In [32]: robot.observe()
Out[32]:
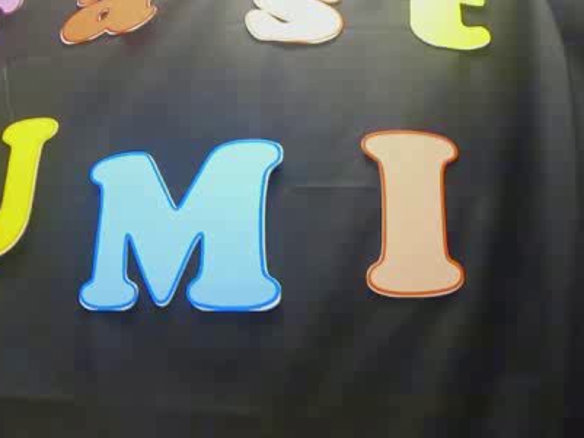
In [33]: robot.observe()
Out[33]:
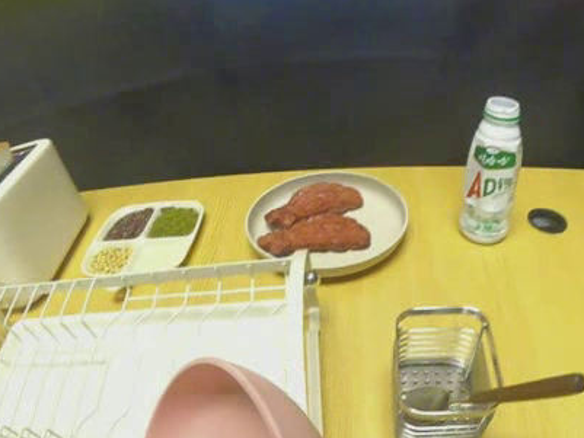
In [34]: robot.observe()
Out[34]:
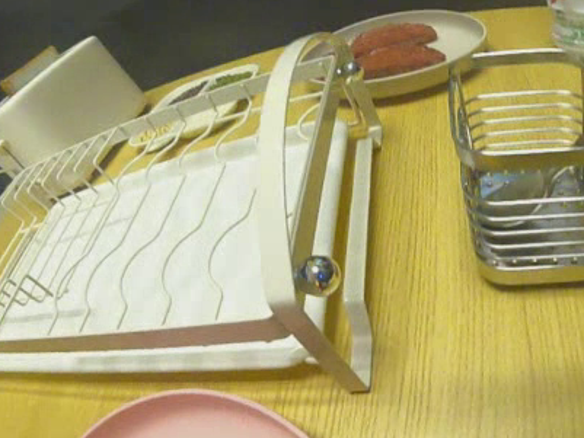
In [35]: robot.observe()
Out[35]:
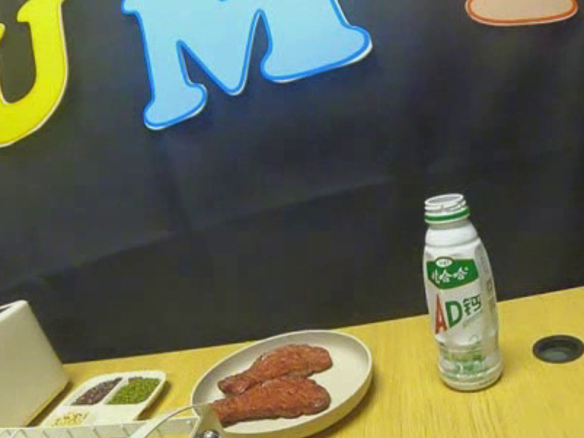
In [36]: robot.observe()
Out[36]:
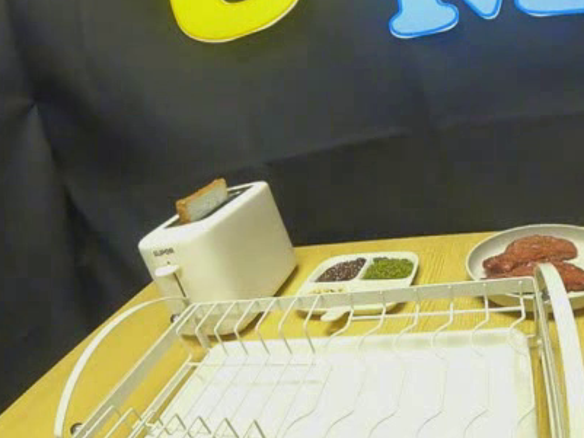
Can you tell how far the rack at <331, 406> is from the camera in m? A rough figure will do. Maybe 0.38 m.
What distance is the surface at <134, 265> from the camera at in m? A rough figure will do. Its depth is about 1.00 m.
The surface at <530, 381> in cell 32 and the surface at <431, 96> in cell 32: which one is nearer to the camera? Closer: the surface at <530, 381> in cell 32
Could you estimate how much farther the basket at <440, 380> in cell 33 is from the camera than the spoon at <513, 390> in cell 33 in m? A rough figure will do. Something like 0.12 m.
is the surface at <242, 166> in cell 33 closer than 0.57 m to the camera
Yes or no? no
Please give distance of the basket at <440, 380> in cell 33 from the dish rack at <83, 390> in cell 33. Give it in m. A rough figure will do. approx 0.34 m
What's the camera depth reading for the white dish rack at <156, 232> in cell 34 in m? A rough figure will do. Its depth is about 0.38 m.
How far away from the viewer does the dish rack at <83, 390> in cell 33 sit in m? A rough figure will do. It's roughly 0.41 m from the lens.
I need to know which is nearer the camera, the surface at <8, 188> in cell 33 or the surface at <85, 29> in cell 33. The surface at <8, 188> in cell 33 is closer.
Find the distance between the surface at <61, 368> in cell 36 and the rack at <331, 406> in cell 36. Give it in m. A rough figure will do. Straight line: 0.49 m.
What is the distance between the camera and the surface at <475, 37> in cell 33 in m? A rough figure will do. 0.55 m from the camera.
